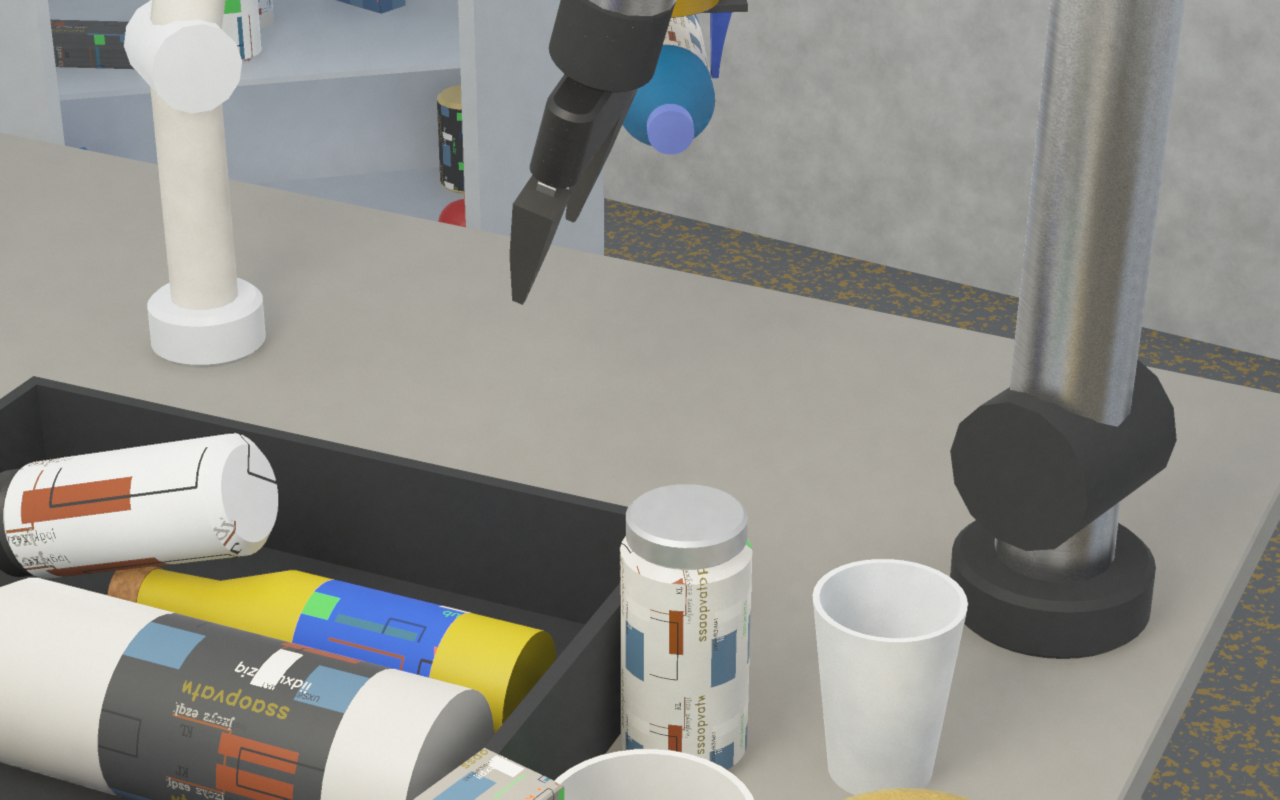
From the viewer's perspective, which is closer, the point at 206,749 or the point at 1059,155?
the point at 206,749

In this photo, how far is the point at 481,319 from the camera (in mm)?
1592

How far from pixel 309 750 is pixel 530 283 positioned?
41.5 cm

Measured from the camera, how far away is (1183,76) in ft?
11.052

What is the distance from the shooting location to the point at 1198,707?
106.14 inches

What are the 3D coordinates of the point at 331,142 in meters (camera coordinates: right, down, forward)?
(-0.359, -0.300, 2.795)

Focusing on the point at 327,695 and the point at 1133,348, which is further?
the point at 1133,348

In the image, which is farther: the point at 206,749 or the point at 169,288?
the point at 169,288

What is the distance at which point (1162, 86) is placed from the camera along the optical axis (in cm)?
111.6

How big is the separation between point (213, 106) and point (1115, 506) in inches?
23.53

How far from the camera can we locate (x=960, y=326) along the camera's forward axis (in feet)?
11.686

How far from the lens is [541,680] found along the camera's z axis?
1087 millimetres

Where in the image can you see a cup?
[885,676]

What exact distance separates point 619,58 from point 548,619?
308 millimetres

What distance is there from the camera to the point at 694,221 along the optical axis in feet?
12.817

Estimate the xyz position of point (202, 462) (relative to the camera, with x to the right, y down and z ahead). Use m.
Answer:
(-0.211, 0.030, 1.159)

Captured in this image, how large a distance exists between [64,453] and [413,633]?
31.4cm

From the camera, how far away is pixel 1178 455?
4.687ft
